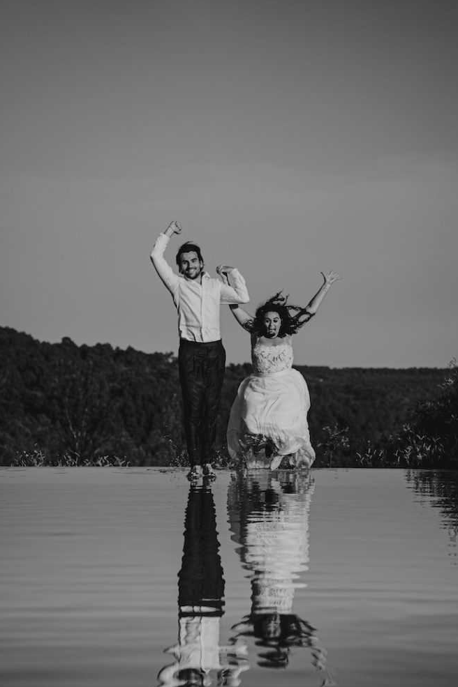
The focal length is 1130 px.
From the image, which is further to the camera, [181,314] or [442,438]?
[442,438]

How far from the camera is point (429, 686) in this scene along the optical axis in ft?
8.75

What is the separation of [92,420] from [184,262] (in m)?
21.6

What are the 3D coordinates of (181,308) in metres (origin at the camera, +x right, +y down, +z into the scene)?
(-0.50, -0.37, 11.88)

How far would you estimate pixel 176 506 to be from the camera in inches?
328

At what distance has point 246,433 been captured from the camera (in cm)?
1386

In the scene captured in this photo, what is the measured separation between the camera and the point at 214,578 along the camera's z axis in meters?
4.44

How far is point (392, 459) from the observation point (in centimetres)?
1864

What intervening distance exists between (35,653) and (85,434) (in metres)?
29.4

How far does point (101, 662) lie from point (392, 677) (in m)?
0.75

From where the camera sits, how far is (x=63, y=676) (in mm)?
2763

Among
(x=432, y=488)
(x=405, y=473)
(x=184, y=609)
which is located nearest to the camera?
(x=184, y=609)

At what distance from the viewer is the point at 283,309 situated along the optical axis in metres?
13.4

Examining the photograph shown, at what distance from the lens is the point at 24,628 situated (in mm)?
3420

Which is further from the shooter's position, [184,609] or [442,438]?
[442,438]

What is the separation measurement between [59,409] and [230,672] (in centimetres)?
3254

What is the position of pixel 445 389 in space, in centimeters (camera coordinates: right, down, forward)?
(351, 75, 1831)

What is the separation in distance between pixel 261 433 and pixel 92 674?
10961mm

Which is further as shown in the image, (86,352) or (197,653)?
(86,352)

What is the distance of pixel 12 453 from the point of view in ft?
105

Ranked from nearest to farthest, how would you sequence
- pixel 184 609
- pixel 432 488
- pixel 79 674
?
pixel 79 674, pixel 184 609, pixel 432 488

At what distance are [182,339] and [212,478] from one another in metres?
1.50

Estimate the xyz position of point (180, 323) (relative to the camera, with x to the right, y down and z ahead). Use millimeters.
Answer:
(-513, -214, 11947)
